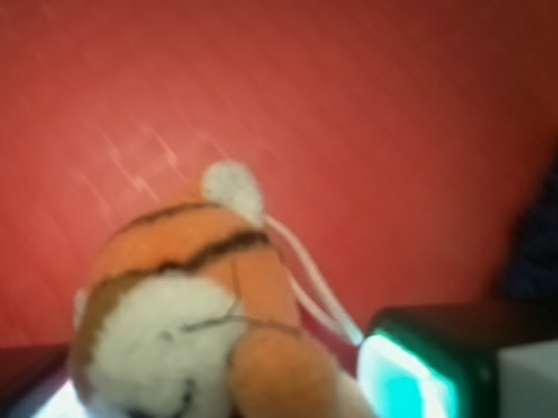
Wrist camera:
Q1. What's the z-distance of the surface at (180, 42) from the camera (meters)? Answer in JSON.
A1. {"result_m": 0.081}

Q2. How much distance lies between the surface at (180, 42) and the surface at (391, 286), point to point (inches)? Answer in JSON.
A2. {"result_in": 2.7}

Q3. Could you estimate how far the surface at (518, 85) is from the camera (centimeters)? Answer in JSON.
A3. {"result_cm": 10.2}

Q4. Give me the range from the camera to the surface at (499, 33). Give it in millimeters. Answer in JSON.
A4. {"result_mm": 105}

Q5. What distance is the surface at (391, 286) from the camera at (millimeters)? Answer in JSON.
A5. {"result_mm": 78}

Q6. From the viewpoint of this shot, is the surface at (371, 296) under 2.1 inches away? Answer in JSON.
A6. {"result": false}

